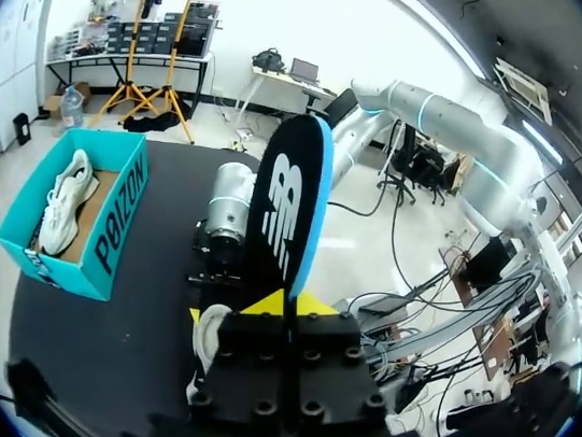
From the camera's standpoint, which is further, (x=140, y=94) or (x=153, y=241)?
(x=140, y=94)

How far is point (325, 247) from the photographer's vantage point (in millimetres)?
1792

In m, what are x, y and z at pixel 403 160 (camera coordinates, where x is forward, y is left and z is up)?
(2.572, -1.442, 0.721)

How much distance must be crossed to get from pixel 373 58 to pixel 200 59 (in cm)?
243.4

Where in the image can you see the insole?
[288,205]

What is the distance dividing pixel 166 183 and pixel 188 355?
1.613ft

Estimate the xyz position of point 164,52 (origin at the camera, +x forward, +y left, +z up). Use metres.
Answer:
(1.798, 1.481, 1.927)

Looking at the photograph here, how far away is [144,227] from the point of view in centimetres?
49.2

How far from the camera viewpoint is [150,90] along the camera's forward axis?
6.488 ft

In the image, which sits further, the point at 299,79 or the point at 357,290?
the point at 299,79

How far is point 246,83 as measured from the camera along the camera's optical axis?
2.763 metres

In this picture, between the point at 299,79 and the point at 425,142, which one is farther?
the point at 425,142

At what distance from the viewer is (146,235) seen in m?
0.482

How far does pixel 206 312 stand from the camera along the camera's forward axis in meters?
0.352

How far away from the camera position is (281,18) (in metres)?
2.065

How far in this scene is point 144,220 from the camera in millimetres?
505

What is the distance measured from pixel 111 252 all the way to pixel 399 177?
3.611 meters

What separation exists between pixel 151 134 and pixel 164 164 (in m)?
1.734
